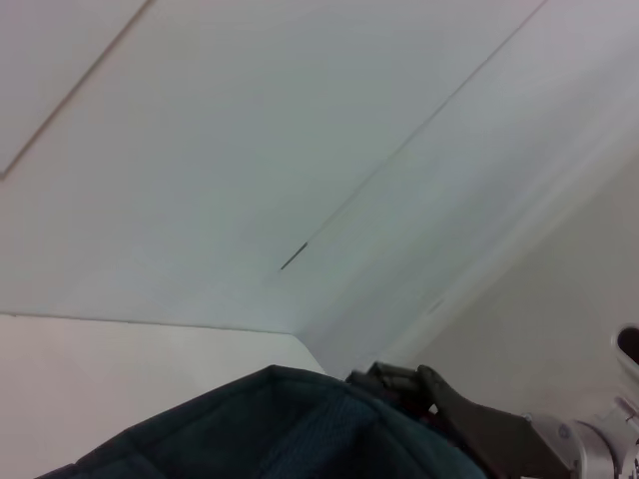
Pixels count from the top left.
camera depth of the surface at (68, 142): 14.6 in.
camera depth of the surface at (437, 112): 25.8 in.
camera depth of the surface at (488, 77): 26.3 in.
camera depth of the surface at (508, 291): 64.6 in.
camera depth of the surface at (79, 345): 19.8 in.
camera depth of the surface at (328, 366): 46.5 in.
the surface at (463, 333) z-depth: 65.7 in.
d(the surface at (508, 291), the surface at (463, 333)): 6.5 in.
